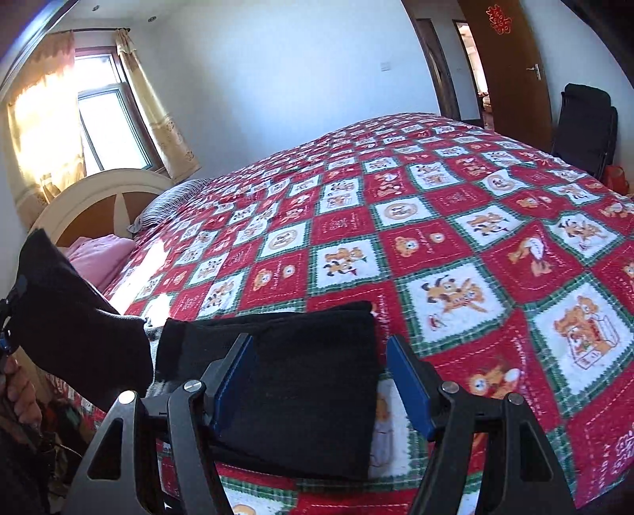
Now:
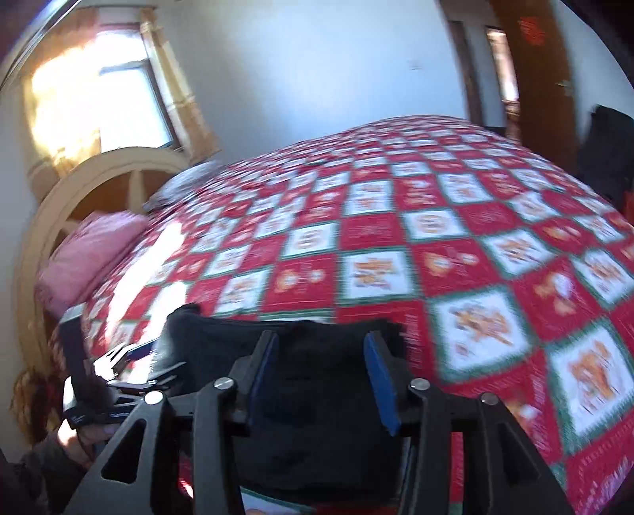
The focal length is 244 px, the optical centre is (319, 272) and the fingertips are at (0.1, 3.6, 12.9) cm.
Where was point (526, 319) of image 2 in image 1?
[500, 285]
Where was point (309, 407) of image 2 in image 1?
[289, 392]
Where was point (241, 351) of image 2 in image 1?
[221, 349]
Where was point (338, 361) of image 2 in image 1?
[312, 346]
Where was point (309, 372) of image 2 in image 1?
[285, 360]
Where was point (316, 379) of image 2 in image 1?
[292, 365]
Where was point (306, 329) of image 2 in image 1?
[279, 321]
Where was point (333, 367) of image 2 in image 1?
[307, 353]
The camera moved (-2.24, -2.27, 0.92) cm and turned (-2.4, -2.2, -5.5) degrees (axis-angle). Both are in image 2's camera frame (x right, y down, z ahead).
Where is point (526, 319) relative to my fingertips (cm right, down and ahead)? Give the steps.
In image 1: (500, 285)
Lens distortion: too large to triangulate
Depth ~ 15.8 cm
Right of the camera ~ 18.8 cm
Down from the camera ~ 4.2 cm
Offset = (right, down, depth) - fingertips = (18.8, 4.2, 15.8) - (0.1, 3.6, 12.9) = (18.7, 0.6, 2.9) cm
Between the fingers? no
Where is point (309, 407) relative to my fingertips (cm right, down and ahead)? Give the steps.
In image 1: (289, 392)
Lens distortion: too large to triangulate
Depth ~ 17.1 cm
Right of the camera ~ -0.8 cm
Down from the camera ~ 10.6 cm
Offset = (right, down, depth) - fingertips = (-0.8, 10.6, 17.1) - (0.1, 3.6, 12.9) = (-0.9, 7.0, 4.2) cm
Between the fingers? no
